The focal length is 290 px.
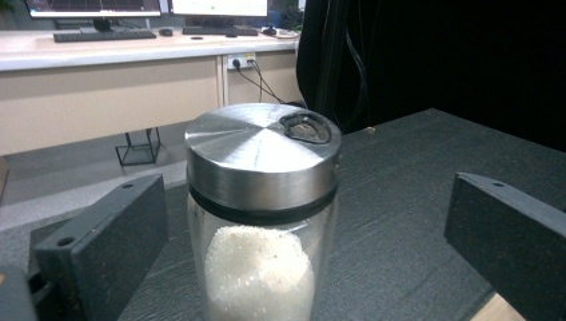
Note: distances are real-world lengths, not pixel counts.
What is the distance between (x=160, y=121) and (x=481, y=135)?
1433 millimetres

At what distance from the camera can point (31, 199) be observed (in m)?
1.503

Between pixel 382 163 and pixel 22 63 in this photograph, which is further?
pixel 22 63

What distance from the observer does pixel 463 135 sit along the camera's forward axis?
35.76 inches

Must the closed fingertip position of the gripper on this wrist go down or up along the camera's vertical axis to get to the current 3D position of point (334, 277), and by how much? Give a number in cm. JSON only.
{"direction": "down", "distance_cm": 15.8}

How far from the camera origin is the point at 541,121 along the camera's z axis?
0.890 meters

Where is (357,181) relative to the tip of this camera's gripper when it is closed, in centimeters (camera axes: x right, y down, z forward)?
(15.3, 3.6, 52.3)

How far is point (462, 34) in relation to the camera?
0.995 meters

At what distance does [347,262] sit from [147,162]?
1749 mm

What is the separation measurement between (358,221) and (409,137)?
463 millimetres

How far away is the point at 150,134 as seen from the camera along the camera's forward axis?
2160mm

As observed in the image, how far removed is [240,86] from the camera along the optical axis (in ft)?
5.578

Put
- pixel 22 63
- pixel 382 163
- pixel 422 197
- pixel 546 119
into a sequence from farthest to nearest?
pixel 22 63 → pixel 546 119 → pixel 382 163 → pixel 422 197

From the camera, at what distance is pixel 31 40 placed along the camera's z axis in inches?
55.00

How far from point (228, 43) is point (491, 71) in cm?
120.5

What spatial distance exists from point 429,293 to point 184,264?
0.347m

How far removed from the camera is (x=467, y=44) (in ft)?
3.254

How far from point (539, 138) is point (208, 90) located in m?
1.444

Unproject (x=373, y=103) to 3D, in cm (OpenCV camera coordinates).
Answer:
(43.6, -27.7, 140.0)

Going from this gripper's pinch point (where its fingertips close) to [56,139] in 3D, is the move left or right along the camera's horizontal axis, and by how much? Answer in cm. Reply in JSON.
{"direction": "left", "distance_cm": 104.1}

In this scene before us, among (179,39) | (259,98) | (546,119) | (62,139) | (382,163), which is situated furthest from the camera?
(259,98)

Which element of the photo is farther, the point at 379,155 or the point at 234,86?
the point at 234,86

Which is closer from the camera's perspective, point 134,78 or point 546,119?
point 546,119

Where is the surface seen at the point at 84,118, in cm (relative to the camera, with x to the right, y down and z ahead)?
(-92.0, -19.9, 133.8)

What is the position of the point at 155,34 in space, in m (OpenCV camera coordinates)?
(-0.686, -0.684, 1.554)

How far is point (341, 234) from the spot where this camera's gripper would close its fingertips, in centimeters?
40.0

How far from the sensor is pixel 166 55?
55.00 inches
